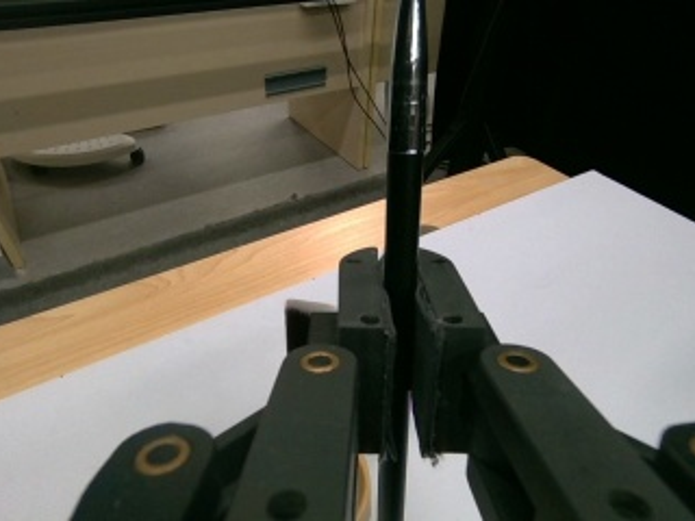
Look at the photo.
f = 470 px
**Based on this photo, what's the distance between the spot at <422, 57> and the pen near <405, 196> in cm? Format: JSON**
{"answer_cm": 2.4}

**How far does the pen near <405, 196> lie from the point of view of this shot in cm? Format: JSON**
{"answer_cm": 8.6}

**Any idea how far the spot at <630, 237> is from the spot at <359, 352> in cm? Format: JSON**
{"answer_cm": 49.3}

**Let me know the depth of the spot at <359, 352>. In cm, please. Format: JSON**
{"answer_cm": 7.8}

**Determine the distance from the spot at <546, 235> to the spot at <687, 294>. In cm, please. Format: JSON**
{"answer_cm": 12.9}

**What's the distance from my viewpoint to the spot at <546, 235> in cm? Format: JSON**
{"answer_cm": 47.4}

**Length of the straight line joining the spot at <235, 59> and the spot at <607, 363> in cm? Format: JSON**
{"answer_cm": 128.3}

